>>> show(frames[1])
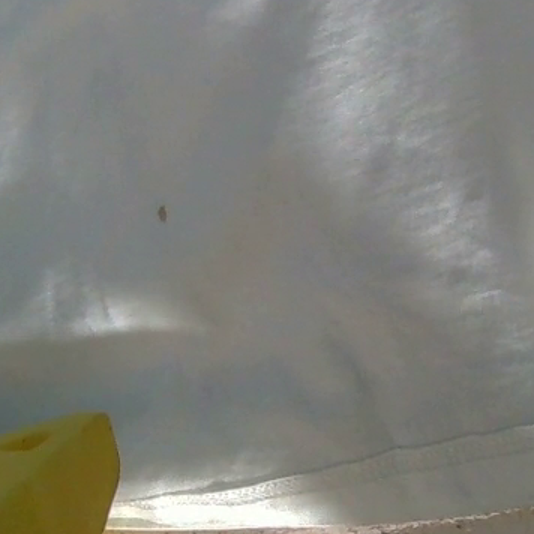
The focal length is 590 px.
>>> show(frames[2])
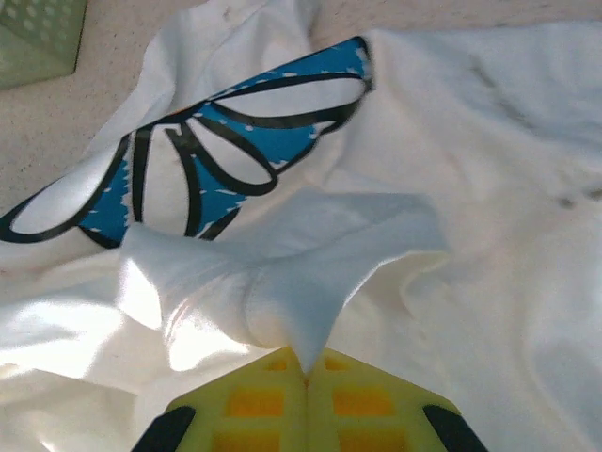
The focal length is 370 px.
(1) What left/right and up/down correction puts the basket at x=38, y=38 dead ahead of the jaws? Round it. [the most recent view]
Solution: 26 cm left and 8 cm up, then it's aligned.
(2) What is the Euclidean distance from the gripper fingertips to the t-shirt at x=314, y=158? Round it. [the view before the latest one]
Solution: The t-shirt at x=314, y=158 is 10 cm away.
